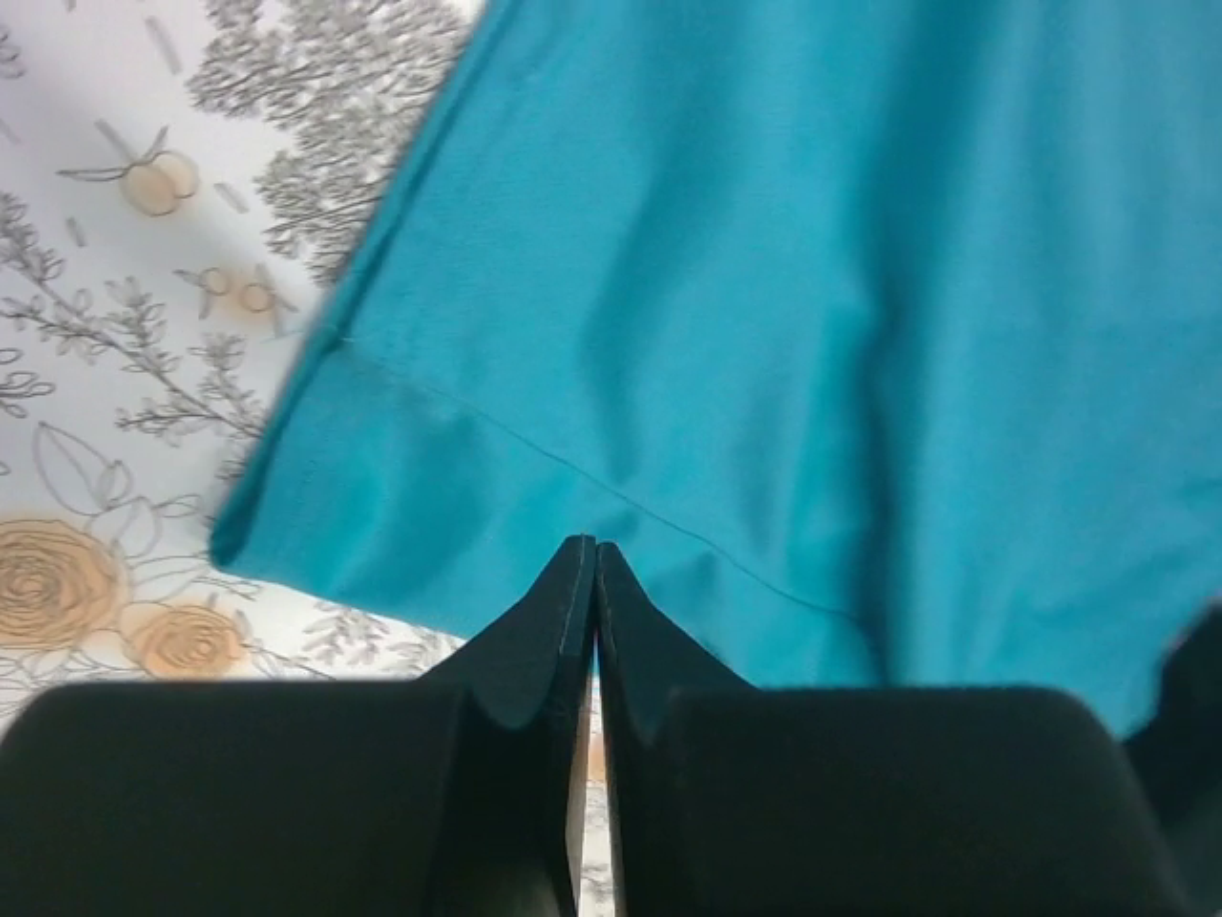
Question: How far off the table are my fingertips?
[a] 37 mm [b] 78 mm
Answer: b

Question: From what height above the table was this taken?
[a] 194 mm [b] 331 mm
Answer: a

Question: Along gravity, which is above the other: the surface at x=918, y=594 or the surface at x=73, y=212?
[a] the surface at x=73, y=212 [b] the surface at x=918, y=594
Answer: b

